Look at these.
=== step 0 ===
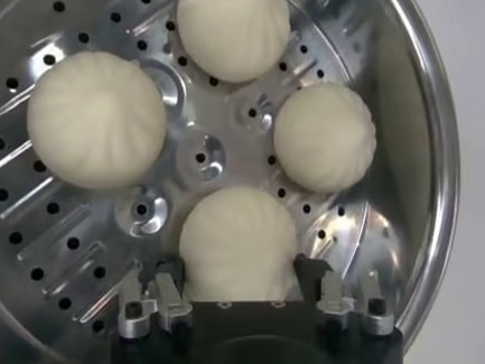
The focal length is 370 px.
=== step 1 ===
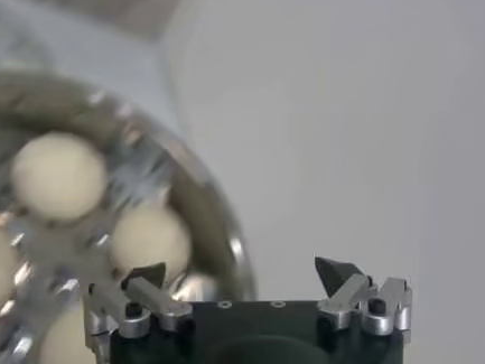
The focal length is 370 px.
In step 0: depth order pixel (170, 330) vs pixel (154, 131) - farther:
Pixel (154, 131).
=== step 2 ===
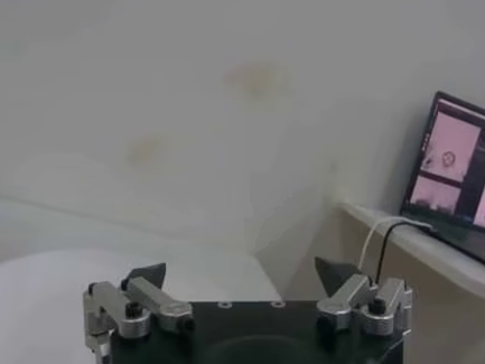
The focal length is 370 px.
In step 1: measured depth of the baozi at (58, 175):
29.1 centimetres.
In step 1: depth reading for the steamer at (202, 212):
37.1 centimetres.
